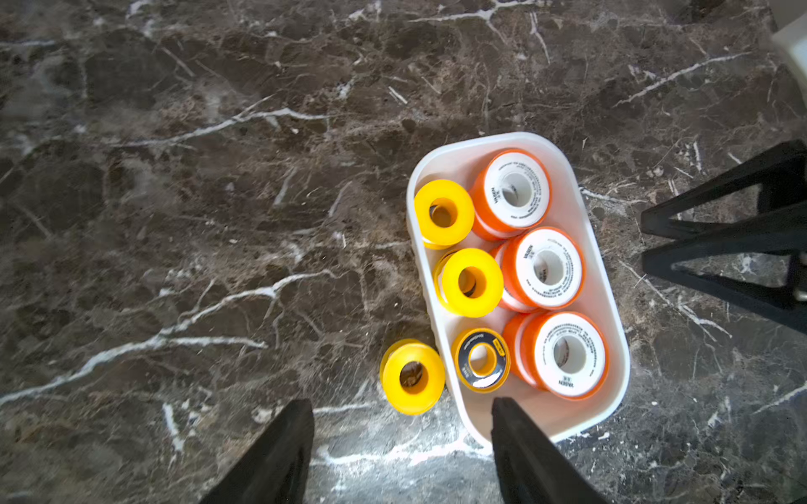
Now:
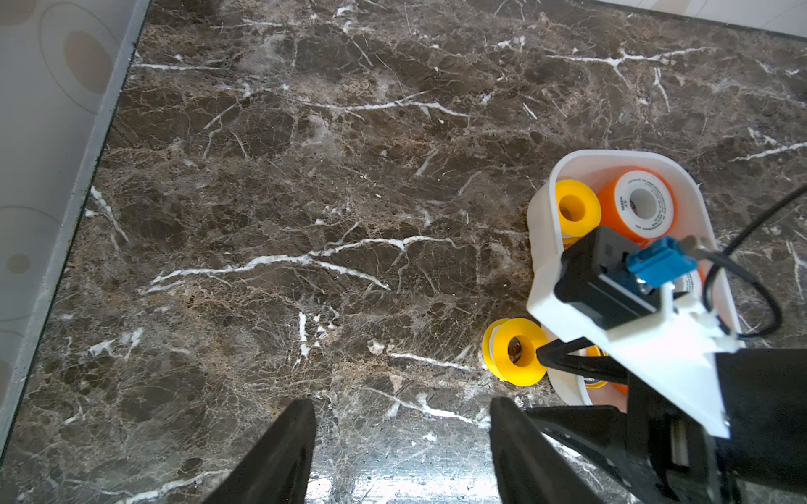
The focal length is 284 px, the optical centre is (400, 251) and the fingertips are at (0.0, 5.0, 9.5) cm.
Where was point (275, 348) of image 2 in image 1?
[142, 453]
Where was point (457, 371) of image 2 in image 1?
[358, 411]
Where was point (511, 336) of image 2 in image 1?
[402, 365]
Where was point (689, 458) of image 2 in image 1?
out of view
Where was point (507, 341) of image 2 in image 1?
[399, 372]
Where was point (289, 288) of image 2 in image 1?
[144, 380]
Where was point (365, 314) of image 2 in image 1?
[242, 383]
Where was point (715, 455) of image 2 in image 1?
out of view
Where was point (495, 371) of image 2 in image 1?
[393, 403]
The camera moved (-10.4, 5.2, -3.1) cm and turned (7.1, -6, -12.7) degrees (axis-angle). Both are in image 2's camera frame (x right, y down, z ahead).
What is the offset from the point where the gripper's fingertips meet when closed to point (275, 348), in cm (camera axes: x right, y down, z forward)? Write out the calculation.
Match in image 1: (142, 453)
Lens distortion: small
Corrected for the turn = (142, 453) rotated by (-7.1, 6, 12.7) degrees = (134, 427)
Disparity in x = 134 - 275 = -141 px
Pixels from centre = 134 - 400 = -266 px
Depth = (focal length · move right - pixels from centre · move ahead) / disparity = (284 · (-10.4) - (-266) · (-3.1)) / (-141) = (-2953.6 - 824.6) / (-141) = -3778.2 / (-141) = 26.8 cm
Right of the camera ≈ -11.8 cm
Down from the camera ≈ 8.6 cm
Offset = (right, down, depth) - fingertips = (-11.8, 8.6, 26.8) - (0.0, 5.0, 9.5) = (-11.8, 3.6, 17.3) cm
Between the fingers? no
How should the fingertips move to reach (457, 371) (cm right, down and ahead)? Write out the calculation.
Match in image 1: (358, 411)
Lens distortion: small
Corrected for the turn = (358, 411) rotated by (-7.1, 6, 12.7) degrees = (346, 446)
Disparity in x = 346 - 457 = -111 px
Pixels from centre = 346 - 400 = -54 px
Depth = (focal length · move right - pixels from centre · move ahead) / disparity = (284 · (-10.4) - (-54) · (-3.1)) / (-111) = (-2953.6 - 167.4) / (-111) = -3121 / (-111) = 28.1 cm
Right of the camera ≈ 5.7 cm
Down from the camera ≈ 11.2 cm
Offset = (right, down, depth) - fingertips = (5.7, 11.2, 28.1) - (0.0, 5.0, 9.5) = (5.7, 6.2, 18.6) cm
Between the fingers? no
